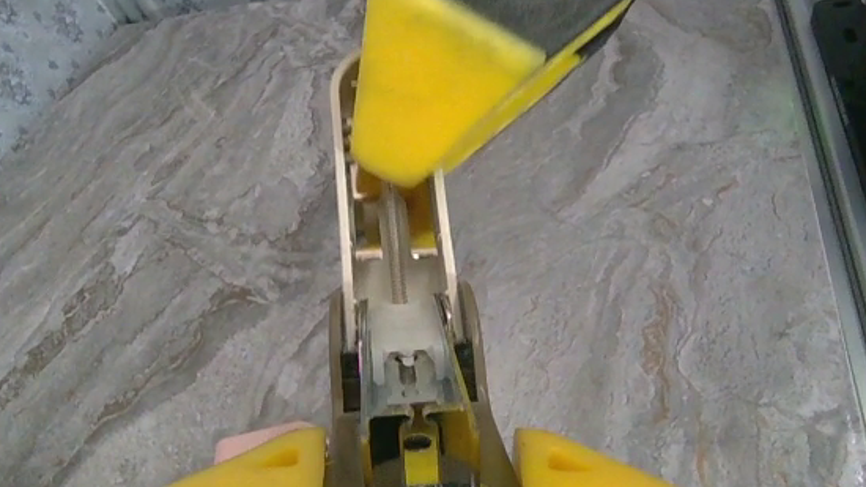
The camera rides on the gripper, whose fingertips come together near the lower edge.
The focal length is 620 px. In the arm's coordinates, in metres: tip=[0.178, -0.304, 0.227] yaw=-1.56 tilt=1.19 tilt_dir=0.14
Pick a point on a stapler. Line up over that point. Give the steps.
Stapler: at (402, 333)
Going straight down, the gripper lands at: (421, 471)
Gap right in the picture ≈ -0.003 m
Gap up in the picture ≈ 0.023 m
Picture right, in the arm's axes = (cos(yaw), sin(yaw)) = (cos(-1.56), sin(-1.56)) = (0.011, -1.000)
Picture up, in the arm's axes = (-sin(yaw), cos(yaw)) = (1.000, 0.011)
Move = gap right × picture right + gap up × picture up = -0.003 × (0.011, -1.000) + 0.023 × (1.000, 0.011) = (0.023, 0.003) m
Goal = tip + move = (0.178, -0.304) + (0.023, 0.003) = (0.201, -0.301) m
Distance to move = √(0.023² + 0.003²) = 0.023 m
Lined up to begin with (within 0.02 m)? 0.023 ≥ 0.02, so no
